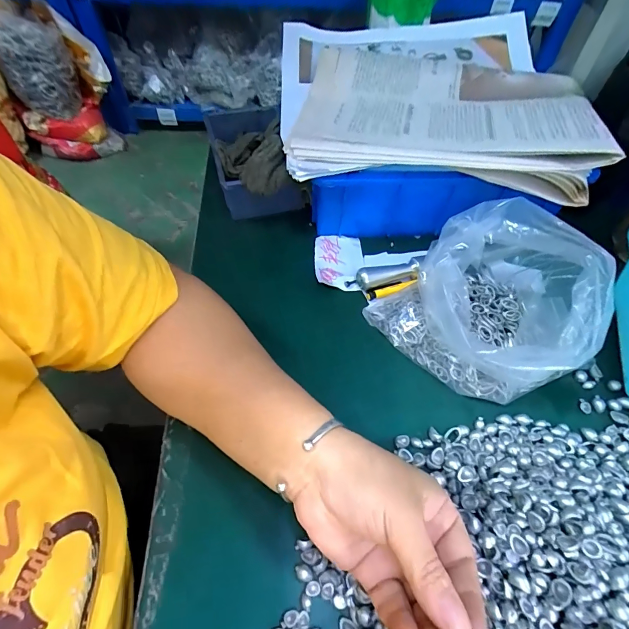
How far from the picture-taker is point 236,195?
401mm

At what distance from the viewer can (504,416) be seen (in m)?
0.306

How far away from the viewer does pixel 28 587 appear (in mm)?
172

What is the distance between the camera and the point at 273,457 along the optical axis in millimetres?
224

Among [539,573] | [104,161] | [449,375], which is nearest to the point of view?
[539,573]

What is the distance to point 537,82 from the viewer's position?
0.387m

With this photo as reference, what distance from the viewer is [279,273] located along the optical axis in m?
0.380

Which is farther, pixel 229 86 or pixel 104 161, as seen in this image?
pixel 229 86

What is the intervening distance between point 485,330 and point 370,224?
173 mm

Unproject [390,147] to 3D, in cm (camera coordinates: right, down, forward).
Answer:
(6.8, -15.0, 33.7)

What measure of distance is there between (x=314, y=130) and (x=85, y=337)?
26.9cm

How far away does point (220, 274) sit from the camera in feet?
1.237

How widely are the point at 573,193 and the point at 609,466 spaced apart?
22.8cm

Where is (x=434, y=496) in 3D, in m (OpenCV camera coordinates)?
(0.069, 0.105, 0.214)

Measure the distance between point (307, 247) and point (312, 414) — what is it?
21.3 cm

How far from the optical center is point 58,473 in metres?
0.189

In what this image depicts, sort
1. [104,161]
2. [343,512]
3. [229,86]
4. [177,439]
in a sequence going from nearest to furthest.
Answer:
1. [343,512]
2. [177,439]
3. [104,161]
4. [229,86]

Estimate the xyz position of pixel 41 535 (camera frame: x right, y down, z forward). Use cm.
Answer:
(-13.0, 10.5, 17.8)

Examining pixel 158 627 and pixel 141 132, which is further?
pixel 141 132

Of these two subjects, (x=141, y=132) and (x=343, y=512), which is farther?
(x=141, y=132)

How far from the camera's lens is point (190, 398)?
251 mm

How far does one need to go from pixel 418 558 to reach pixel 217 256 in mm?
314

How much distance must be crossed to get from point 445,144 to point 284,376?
0.813 ft
